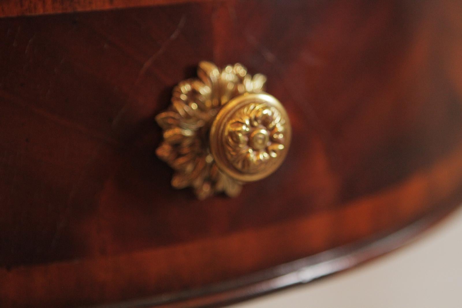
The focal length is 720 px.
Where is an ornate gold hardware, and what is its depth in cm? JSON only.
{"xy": [223, 131], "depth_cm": 23.9}
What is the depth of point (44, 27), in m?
0.223
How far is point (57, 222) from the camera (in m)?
0.242
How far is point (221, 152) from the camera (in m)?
0.240
